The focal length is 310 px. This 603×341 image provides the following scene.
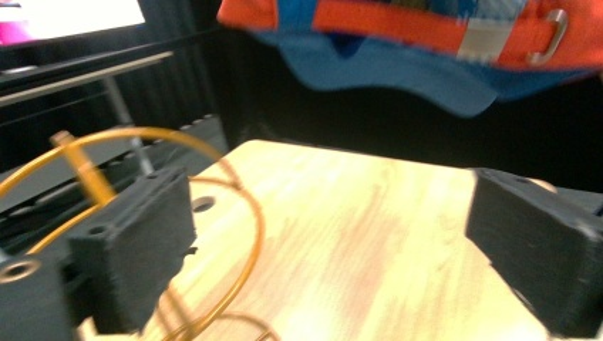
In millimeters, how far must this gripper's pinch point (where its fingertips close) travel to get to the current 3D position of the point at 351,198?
402

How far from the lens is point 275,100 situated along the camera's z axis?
5.181 ft

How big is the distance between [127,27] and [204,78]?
3.412 feet

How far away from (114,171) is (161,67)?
81.4 cm

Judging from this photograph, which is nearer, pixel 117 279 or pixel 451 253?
pixel 117 279

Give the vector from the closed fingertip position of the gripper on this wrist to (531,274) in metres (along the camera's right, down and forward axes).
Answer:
(0.045, 0.017, -0.041)

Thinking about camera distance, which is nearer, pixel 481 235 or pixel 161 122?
pixel 481 235

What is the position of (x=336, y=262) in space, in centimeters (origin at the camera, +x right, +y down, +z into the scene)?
(4.4, 11.7, 39.4)

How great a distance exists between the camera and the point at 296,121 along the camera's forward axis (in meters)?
1.551

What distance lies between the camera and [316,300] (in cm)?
34.9

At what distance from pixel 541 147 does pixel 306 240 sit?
3.100ft

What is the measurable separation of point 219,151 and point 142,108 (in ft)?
2.113

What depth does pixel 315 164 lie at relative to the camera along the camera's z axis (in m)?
0.622

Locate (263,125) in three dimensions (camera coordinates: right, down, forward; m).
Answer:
(-0.204, -0.244, 1.665)

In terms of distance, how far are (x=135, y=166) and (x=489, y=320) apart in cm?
219.8

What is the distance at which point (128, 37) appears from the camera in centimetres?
209.7

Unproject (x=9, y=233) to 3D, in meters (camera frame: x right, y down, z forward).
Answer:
(-1.505, 0.323, 1.580)

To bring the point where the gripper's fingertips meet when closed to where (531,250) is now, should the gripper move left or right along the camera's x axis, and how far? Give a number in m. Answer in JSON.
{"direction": "right", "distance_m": 0.044}

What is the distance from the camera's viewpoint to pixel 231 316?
34.4 cm

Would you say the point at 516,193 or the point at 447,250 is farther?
the point at 447,250

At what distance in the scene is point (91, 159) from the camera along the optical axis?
1.612 meters

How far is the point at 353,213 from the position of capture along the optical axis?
474 mm

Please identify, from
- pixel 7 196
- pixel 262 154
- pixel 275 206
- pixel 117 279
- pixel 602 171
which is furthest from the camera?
pixel 7 196

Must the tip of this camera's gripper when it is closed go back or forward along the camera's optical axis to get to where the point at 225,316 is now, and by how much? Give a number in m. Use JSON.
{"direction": "forward", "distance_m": 0.232}

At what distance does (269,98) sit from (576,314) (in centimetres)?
160.8

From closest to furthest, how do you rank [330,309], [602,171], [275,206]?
1. [330,309]
2. [275,206]
3. [602,171]

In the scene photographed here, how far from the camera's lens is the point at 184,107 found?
250.0 centimetres
